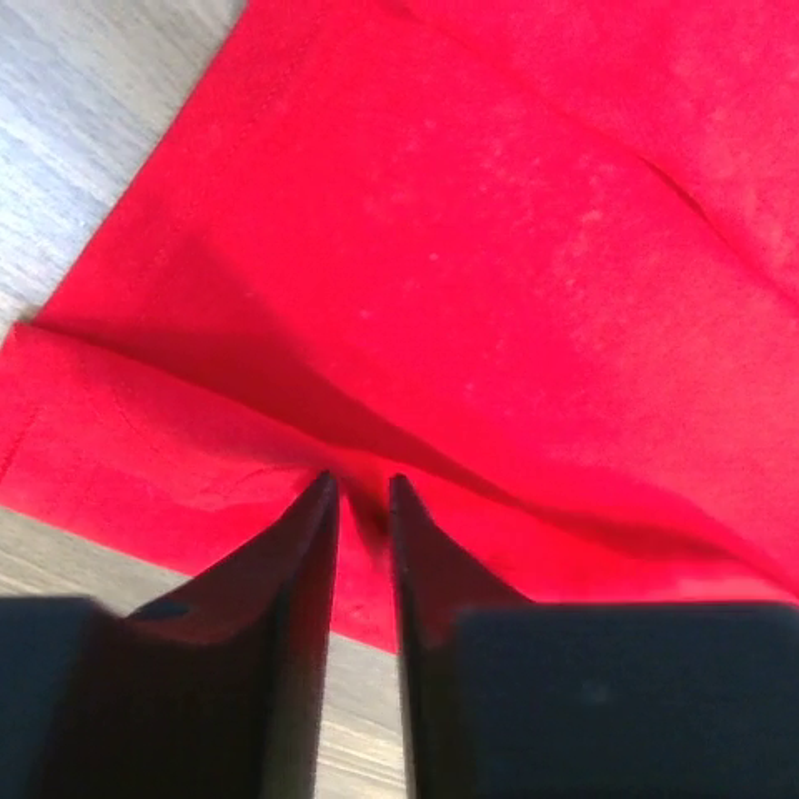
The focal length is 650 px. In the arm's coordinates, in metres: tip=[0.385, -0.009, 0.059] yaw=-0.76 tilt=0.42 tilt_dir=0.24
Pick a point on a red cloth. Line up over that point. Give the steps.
Red cloth: at (561, 262)
Going straight down, the gripper lands at: (331, 405)
Gap right in the picture ≈ 0.064 m
Gap up in the picture ≈ 0.037 m
Picture right, in the arm's axes = (cos(yaw), sin(yaw)) = (cos(-0.76), sin(-0.76)) = (0.725, -0.689)
Picture up, in the arm's axes = (-sin(yaw), cos(yaw)) = (0.689, 0.725)
Move = gap right × picture right + gap up × picture up = 0.064 × (0.725, -0.689) + 0.037 × (0.689, 0.725) = (0.072, -0.017) m
Target = tip + move = (0.385, -0.009) + (0.072, -0.017) = (0.457, -0.026) m
Length of the move = √(0.072² + (-0.017)²) = 0.074 m
Lined up already (within 0.02 m)? 0.074 ≥ 0.02, so no
